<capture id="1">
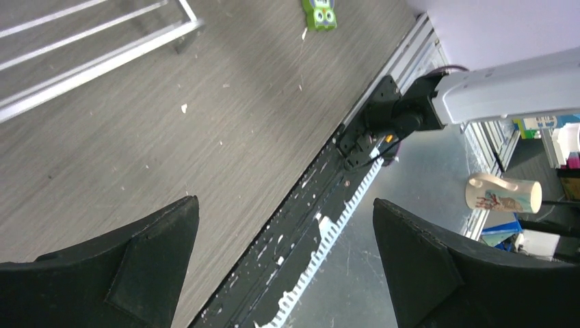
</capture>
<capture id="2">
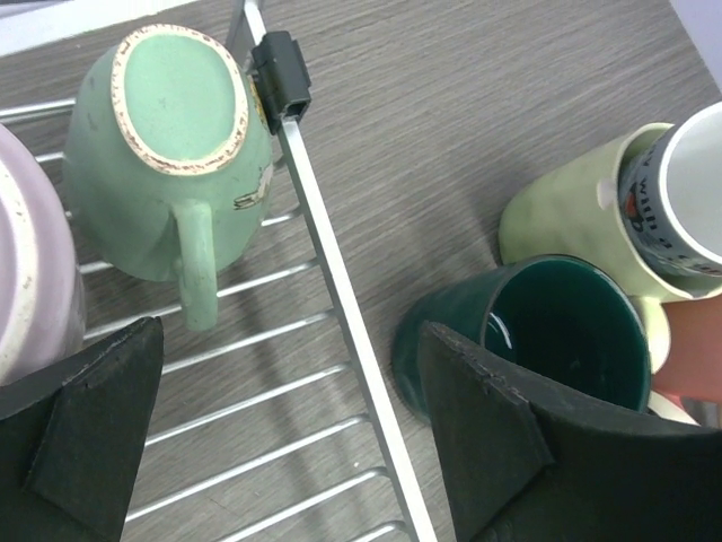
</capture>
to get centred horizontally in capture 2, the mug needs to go right.
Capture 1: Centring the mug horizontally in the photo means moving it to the left.
